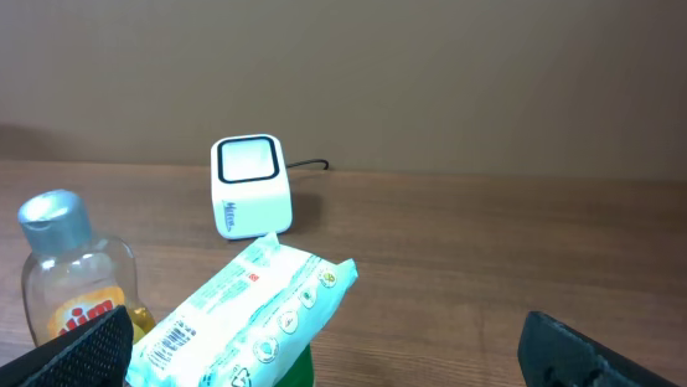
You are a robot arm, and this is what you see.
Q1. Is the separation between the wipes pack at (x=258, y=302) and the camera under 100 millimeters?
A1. no

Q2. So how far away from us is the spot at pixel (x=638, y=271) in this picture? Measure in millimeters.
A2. 400 millimeters

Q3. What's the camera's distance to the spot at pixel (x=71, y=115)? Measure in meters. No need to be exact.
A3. 0.65 meters

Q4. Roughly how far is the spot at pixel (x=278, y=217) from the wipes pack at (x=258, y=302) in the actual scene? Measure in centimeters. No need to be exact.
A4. 25 centimeters

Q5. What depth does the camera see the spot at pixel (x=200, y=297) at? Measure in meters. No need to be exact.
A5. 0.21 meters

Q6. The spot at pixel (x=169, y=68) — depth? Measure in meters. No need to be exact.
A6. 0.59 meters

